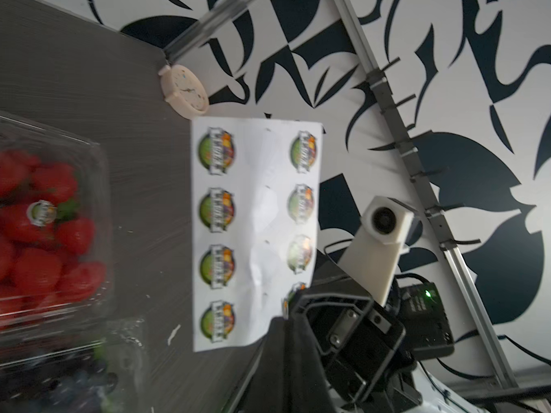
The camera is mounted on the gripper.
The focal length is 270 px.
1. depth from camera for the small round printed sticker at pixel (217,320)
It's 14.8 cm away.
2. How far does the sticker sheet lie from the point of view of this shot?
The sticker sheet sits about 14.6 cm away.
3. What does the sticker sheet measure across?
About 7.3 cm, judging by the image.
4. What's the grasp width for the small round printed sticker at pixel (217,320)?
1.8 cm, roughly.
5. How long is the sticker sheet physically?
11.7 cm end to end.
